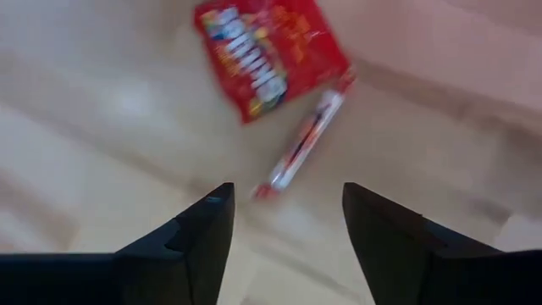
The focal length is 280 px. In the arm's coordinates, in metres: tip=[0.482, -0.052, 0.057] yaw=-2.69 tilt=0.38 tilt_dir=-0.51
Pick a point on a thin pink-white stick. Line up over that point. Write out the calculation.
Thin pink-white stick: at (303, 140)
Spot straight below the gripper: (310, 176)
Offset right in the picture ≈ -0.004 m
Offset up in the picture ≈ 0.022 m
Picture right, in the arm's axes = (cos(yaw), sin(yaw)) = (cos(-2.69), sin(-2.69)) = (-0.900, -0.436)
Picture up, in the arm's axes = (-sin(yaw), cos(yaw)) = (0.436, -0.900)
Move = offset right · picture right + offset up · picture up = -0.004 · (-0.900, -0.436) + 0.022 · (0.436, -0.900) = (0.013, -0.018) m
New position = tip + move = (0.482, -0.052) + (0.013, -0.018) = (0.495, -0.070) m
Distance to move = √(0.013² + (-0.018)²) = 0.022 m
Lined up before moving (within 0.02 m)? 0.022 ≥ 0.02, so no
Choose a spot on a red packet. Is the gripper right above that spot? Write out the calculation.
Red packet: at (271, 55)
Spot straight below the gripper: (310, 176)
Offset right in the picture ≈ -0.022 m
Offset up in the picture ≈ 0.072 m
Picture right, in the arm's axes = (cos(yaw), sin(yaw)) = (cos(-2.69), sin(-2.69)) = (-0.900, -0.436)
Picture up, in the arm's axes = (-sin(yaw), cos(yaw)) = (0.436, -0.900)
Move = offset right · picture right + offset up · picture up = -0.022 · (-0.900, -0.436) + 0.072 · (0.436, -0.900) = (0.051, -0.055) m
New position = tip + move = (0.482, -0.052) + (0.051, -0.055) = (0.533, -0.107) m
Distance to move = √(0.051² + (-0.055)²) = 0.075 m
Lined up (within 0.02 m)? 0.075 ≥ 0.02, so no
